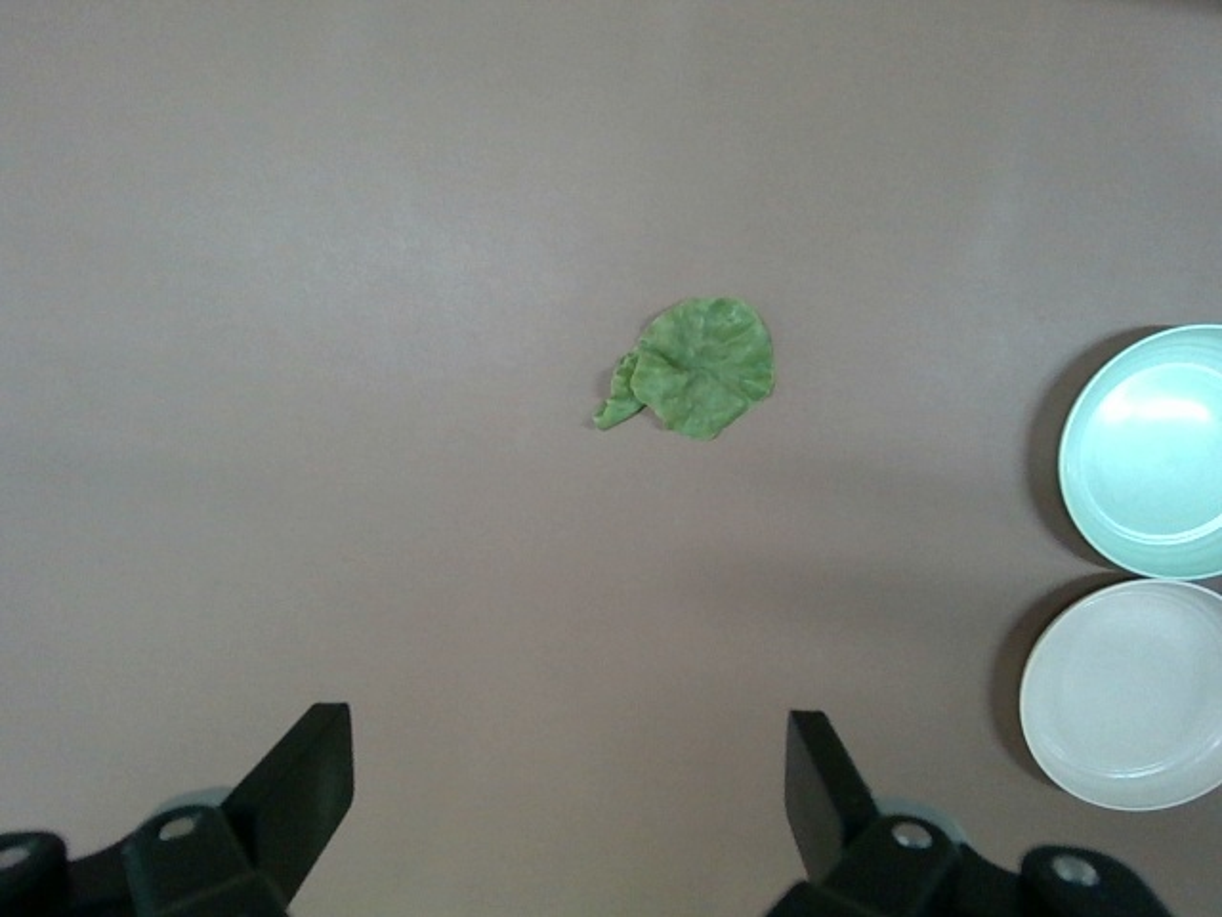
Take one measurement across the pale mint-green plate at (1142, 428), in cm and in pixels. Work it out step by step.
Real span ≈ 18.4 cm
Edges: (1140, 341), (1140, 574)
Span in the image = 574 - 341 = 233 px
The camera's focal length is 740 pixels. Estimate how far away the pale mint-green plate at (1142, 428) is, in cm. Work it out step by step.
Distance = focal length · real span / span in the image = 740 · 18.4 / 233 = 58.4 cm
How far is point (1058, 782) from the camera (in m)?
0.601
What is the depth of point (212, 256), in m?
0.597
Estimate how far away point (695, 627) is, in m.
0.624
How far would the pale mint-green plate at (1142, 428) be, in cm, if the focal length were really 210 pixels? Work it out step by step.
Distance = focal length · real span / span in the image = 210 · 18.4 / 233 = 16.6 cm
